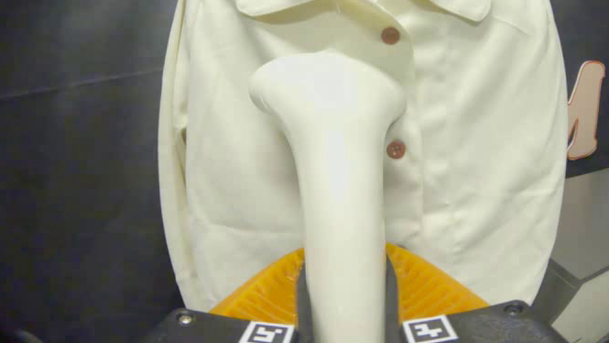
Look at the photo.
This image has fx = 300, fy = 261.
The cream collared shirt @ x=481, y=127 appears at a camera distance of 21 centimeters.
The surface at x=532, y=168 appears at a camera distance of 21 centimeters.
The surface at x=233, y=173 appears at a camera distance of 24 centimeters.
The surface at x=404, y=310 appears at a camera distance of 9 centimeters.
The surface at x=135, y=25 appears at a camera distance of 36 centimeters.
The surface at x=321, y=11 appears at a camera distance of 20 centimeters.
